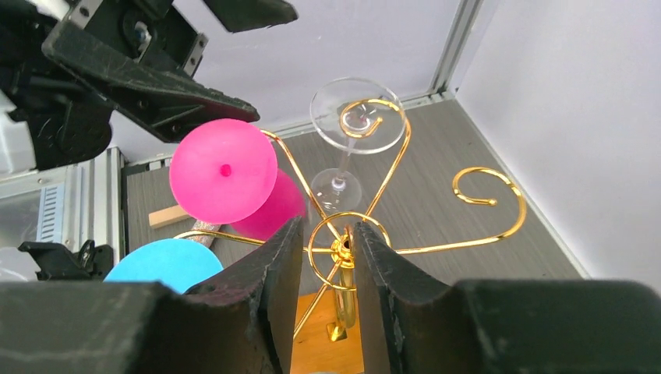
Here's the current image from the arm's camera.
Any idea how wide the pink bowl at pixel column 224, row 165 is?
74 mm
